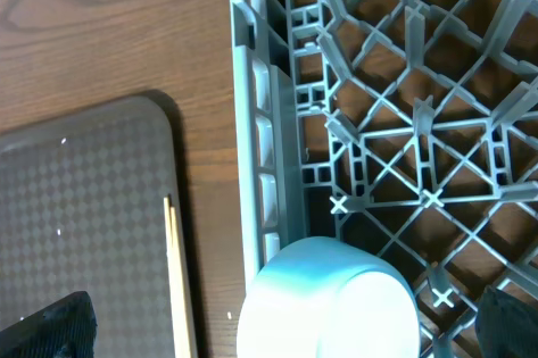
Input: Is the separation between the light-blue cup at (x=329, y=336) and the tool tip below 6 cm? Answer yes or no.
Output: no
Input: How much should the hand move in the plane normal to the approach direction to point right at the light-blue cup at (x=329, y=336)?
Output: right 2.0 cm, down 7.8 cm
